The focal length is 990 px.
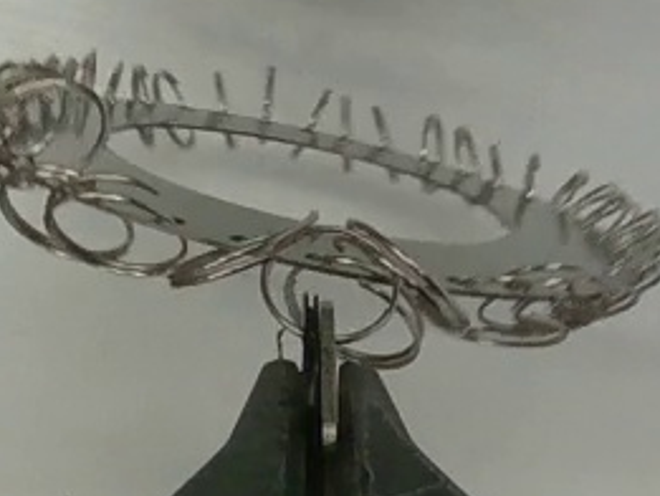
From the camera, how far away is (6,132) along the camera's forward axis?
0.309 m

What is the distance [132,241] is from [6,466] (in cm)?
9.2

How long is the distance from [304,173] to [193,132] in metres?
0.039

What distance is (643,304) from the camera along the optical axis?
36.8cm

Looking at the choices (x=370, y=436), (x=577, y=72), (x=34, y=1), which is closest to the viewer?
(x=370, y=436)

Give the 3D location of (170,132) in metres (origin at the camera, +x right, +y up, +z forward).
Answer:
(-0.051, 0.037, 0.319)

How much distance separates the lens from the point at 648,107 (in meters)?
0.345

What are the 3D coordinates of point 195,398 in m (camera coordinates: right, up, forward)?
(-0.047, -0.053, 0.346)

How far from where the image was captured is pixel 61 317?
0.330 meters

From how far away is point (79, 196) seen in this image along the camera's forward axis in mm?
321

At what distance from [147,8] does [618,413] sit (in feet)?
0.750

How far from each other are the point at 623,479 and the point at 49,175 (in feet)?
0.808

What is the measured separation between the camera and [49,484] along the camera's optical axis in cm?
34.6

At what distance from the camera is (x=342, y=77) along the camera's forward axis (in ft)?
1.063

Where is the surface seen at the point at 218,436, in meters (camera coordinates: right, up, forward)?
(-0.040, -0.067, 0.352)

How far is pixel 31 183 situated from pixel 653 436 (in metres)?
0.251

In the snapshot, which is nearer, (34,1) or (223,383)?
(34,1)

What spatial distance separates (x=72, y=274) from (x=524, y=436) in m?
0.178

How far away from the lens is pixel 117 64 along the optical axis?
12.22 inches

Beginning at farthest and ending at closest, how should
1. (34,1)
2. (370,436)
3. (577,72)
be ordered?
(577,72) → (34,1) → (370,436)

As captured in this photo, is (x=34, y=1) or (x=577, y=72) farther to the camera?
(x=577, y=72)

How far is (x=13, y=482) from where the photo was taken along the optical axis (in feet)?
1.127
